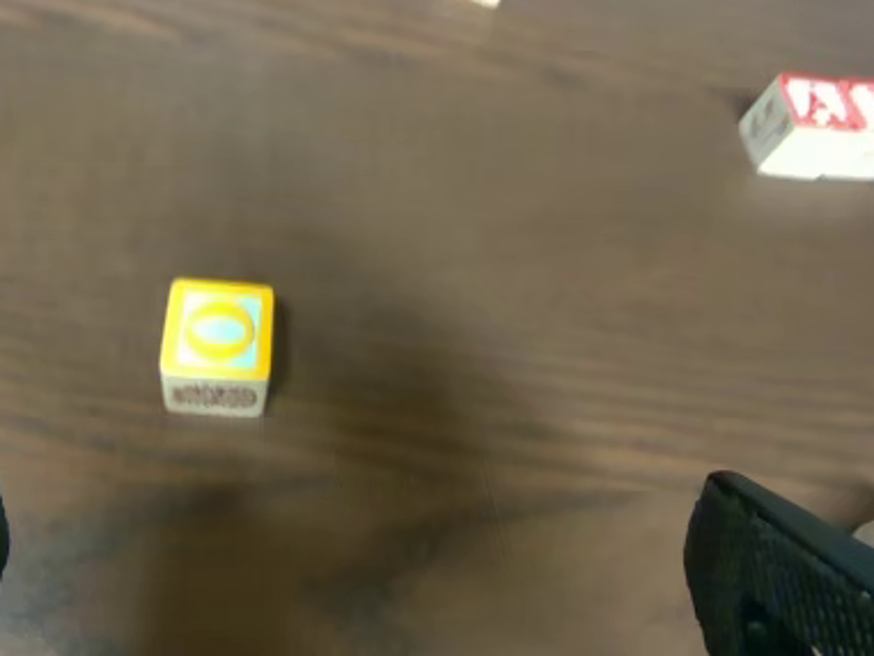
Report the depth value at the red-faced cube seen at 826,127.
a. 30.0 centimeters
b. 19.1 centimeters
a.
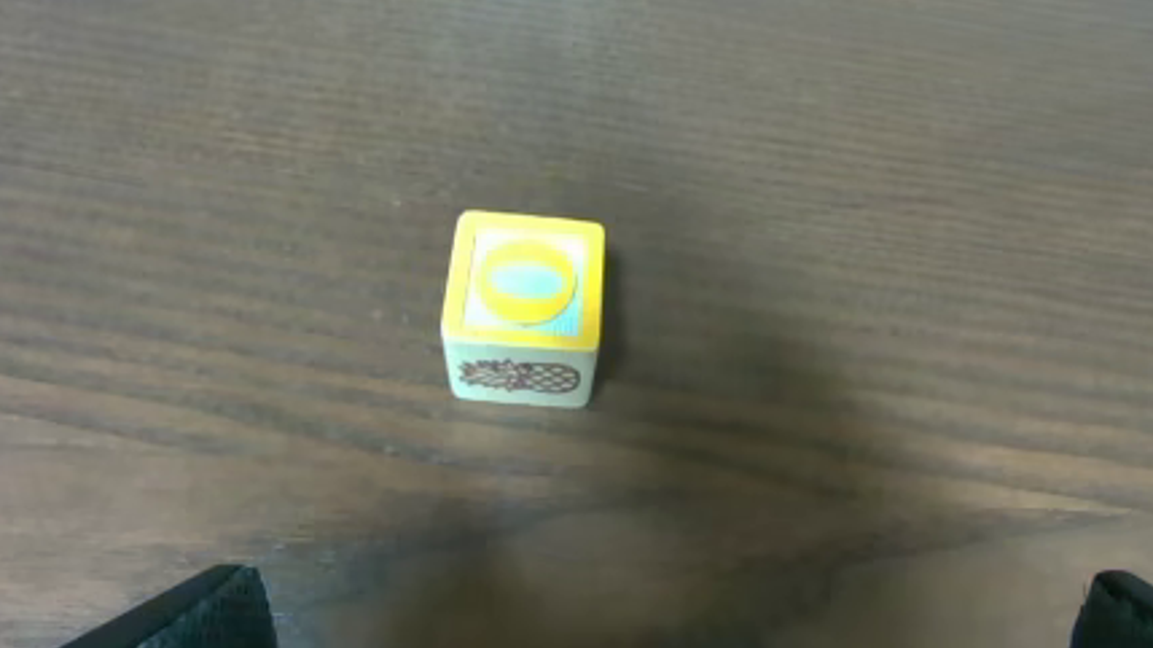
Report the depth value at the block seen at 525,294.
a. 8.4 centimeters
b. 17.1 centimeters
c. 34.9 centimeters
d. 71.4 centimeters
b.
